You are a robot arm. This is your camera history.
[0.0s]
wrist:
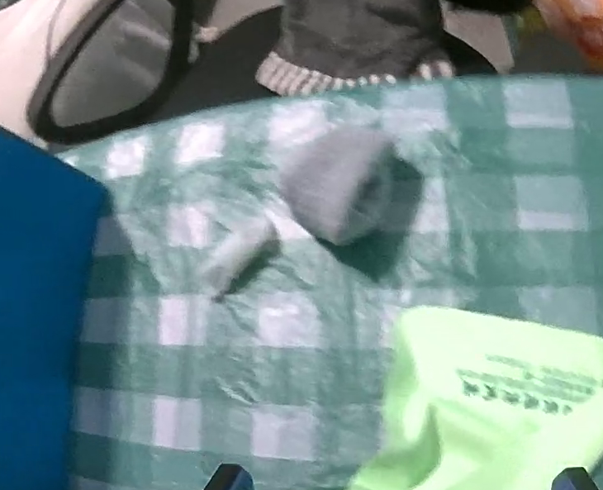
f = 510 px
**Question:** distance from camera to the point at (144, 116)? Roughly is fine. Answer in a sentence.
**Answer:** From where the picture was taken, the point at (144, 116) is about 70 centimeters away.

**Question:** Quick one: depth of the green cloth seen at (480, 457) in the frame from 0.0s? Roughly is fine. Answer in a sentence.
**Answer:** The green cloth seen at (480, 457) in the frame from 0.0s sits 20 centimeters from the camera.

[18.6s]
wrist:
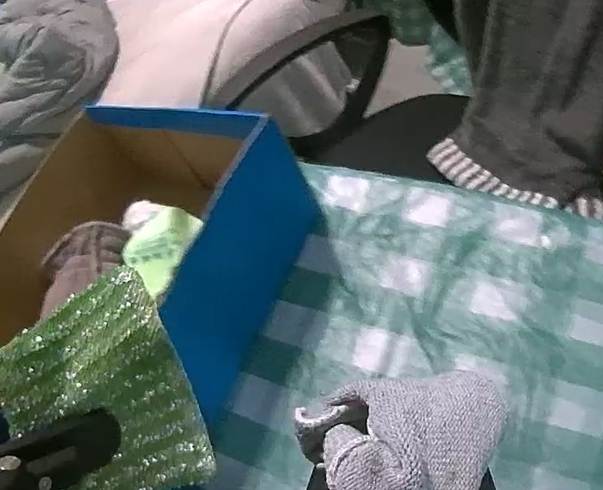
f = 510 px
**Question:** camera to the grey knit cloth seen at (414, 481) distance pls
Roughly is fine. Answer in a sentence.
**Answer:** The range from the camera to the grey knit cloth seen at (414, 481) is 9 centimeters.

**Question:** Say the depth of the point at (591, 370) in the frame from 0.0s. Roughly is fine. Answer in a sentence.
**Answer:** Relative to the camera, the point at (591, 370) in the frame from 0.0s sits at a depth of 20 centimeters.

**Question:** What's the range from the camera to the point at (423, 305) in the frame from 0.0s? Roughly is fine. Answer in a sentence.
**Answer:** From the look of it, the point at (423, 305) in the frame from 0.0s is 24 centimeters from the camera.

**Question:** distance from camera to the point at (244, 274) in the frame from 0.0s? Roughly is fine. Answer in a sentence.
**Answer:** The distance between the lens and the point at (244, 274) in the frame from 0.0s is 29 centimeters.

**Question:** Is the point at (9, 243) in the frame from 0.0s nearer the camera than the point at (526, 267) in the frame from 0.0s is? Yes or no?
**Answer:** no

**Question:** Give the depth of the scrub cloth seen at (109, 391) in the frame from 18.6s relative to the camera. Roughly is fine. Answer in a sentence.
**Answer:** Along the camera's viewing axis, the scrub cloth seen at (109, 391) in the frame from 18.6s is 15 centimeters out.

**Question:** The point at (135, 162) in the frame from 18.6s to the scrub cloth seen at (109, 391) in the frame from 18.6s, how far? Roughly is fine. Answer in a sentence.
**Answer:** From the point at (135, 162) in the frame from 18.6s to the scrub cloth seen at (109, 391) in the frame from 18.6s it is 38 centimeters.

